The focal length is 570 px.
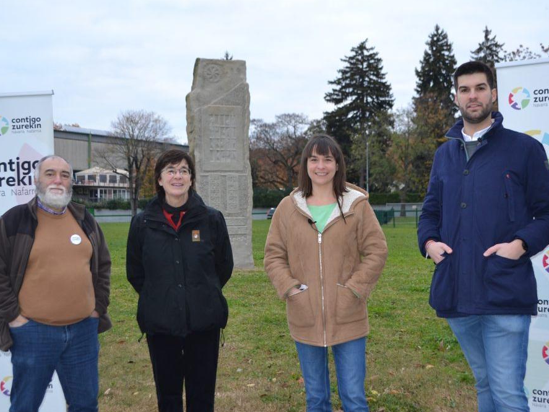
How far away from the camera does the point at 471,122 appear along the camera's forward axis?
3166mm

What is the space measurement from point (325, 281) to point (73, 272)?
4.81 feet

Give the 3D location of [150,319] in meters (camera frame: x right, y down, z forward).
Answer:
(-0.75, 0.68, 3.44)

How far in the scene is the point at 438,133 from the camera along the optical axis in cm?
4015

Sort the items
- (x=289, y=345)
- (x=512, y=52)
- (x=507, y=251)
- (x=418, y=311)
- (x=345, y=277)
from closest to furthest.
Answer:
(x=507, y=251) < (x=345, y=277) < (x=289, y=345) < (x=418, y=311) < (x=512, y=52)

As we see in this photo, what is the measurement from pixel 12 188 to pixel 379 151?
136 feet

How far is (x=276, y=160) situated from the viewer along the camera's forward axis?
187ft

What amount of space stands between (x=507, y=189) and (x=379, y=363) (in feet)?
10.7

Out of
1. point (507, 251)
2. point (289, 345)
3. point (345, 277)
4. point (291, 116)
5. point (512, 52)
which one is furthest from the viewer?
point (291, 116)

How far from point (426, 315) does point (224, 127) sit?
20.8ft

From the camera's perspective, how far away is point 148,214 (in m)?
3.55

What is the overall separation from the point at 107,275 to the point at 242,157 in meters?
8.91

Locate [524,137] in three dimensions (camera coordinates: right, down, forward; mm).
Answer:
(1365, -372, 3054)

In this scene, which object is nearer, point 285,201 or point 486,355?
point 486,355

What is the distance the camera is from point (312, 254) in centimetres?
344

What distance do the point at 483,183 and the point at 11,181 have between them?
353 centimetres

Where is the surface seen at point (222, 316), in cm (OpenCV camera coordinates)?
(-32, 69, 355)

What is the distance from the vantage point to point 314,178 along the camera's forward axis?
3538mm

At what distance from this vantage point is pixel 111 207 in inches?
2046

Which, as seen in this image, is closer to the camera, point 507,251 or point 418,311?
point 507,251

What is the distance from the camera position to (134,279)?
3.67 metres

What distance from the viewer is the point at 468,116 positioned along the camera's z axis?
314 centimetres

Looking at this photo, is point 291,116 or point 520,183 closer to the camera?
point 520,183
